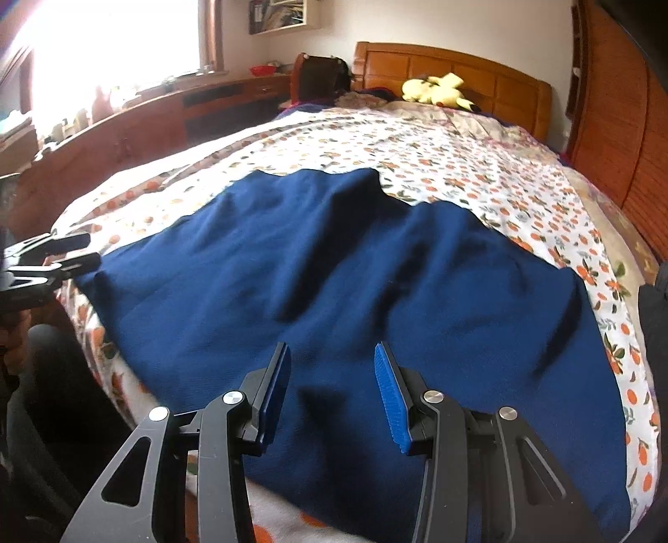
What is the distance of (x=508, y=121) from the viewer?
3.851 feet

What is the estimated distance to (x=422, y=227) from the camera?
25.3 centimetres

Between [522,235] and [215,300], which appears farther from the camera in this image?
[522,235]

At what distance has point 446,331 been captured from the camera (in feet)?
0.506

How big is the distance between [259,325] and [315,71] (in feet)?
5.097

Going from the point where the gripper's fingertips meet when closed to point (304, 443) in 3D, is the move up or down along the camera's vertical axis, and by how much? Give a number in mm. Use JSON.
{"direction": "down", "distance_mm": 41}

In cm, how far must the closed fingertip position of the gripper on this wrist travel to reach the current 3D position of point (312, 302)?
5.7

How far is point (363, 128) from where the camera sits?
75.9 cm

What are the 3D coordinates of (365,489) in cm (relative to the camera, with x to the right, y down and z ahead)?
(1.5, 9.5, 9.1)

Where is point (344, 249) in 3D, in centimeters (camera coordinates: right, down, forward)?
(0.8, -3.0, 22.1)

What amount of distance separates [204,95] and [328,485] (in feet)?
5.468

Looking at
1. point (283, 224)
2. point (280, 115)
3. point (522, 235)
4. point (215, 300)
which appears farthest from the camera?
point (280, 115)

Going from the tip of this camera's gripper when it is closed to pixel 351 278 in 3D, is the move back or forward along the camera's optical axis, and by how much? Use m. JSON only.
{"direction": "forward", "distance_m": 0.067}

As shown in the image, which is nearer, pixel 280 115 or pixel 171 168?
pixel 171 168

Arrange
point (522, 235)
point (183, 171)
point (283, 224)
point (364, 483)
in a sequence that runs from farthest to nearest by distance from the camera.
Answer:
point (183, 171) → point (522, 235) → point (283, 224) → point (364, 483)

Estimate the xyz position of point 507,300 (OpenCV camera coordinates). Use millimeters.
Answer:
(138, 12, 172)

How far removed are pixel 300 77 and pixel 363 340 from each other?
1444mm

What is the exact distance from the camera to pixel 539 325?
145 mm

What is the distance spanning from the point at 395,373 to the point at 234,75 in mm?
2320

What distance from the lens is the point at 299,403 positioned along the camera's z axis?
0.403ft

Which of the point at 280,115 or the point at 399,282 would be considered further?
the point at 280,115

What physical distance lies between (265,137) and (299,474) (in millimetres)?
769

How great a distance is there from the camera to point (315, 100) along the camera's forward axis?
120.5 cm

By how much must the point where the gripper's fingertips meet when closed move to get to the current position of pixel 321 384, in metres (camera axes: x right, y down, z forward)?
(-0.008, 0.018, 0.004)

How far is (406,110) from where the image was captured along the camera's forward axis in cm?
119.9

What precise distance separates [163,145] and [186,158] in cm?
65.9

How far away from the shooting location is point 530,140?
3.231ft
